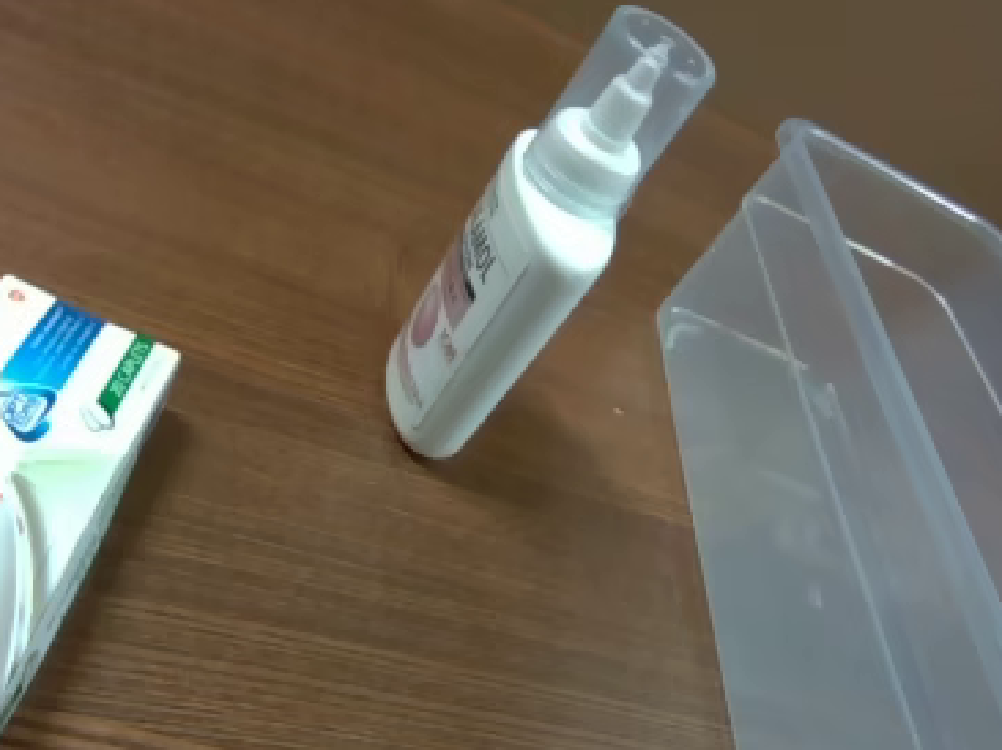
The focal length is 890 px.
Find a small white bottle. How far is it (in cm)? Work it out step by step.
Pixel: (532, 247)
Opposite edges: (482, 200), (601, 272)
Span in the image = √((601 − 482)² + (272 − 200)²) = 139 px
Physical span ≈ 3.9 cm
Distance = focal length × physical span / span in the image = 890 × 3.9 / 139 = 25.0 cm
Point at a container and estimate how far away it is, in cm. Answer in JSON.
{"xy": [945, 532], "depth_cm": 23.2}
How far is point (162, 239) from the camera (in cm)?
30.8
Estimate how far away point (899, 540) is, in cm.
24.7
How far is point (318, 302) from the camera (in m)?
0.324
